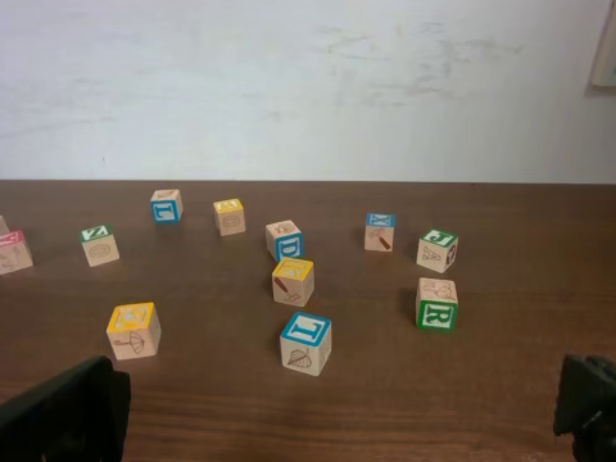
Do you know how wide the green-faced cube at (436, 243) is, in millimetres?
Answer: ~37 millimeters
Find the distance between the blue-faced cube at (282, 235) and the camera. (Unit: millimetres)
Answer: ~432 millimeters
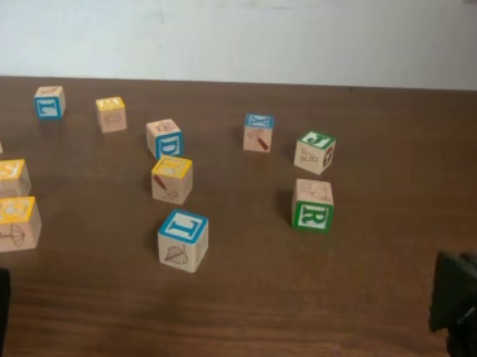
Do you know how wide the wooden cube at (183, 230) is, in millimetres?
Answer: ~40 millimeters
Find the distance between the blue-faced cube at (48, 99) and the camera. (Unit: millimetres)
Answer: ~511 millimeters
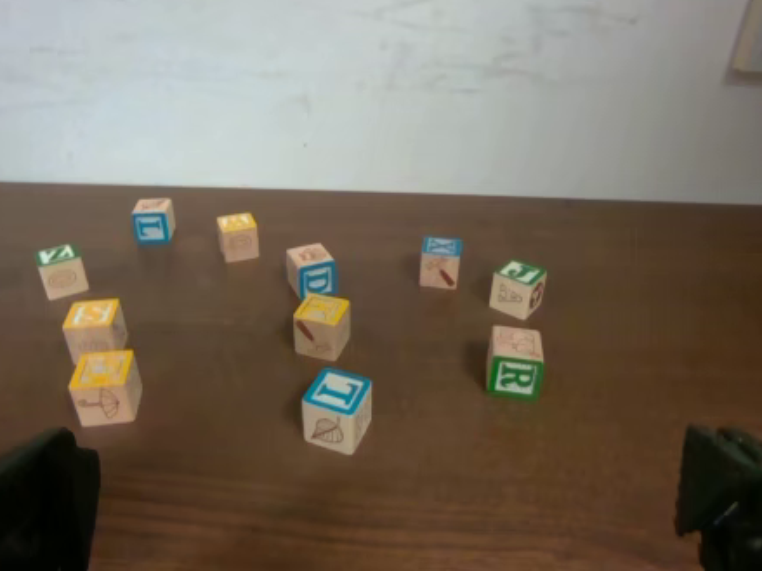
Find the distance between the green-faced cube at (519, 278) and the camera. (Unit: millimetres)
Answer: ~424 millimeters
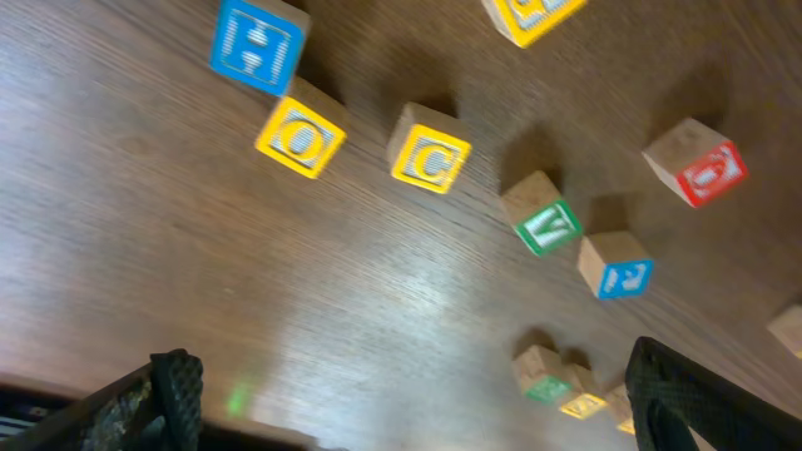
Find the distance between the blue-faced cube at (263, 26) and the camera. (Unit: millimetres)
Answer: ~155 millimeters
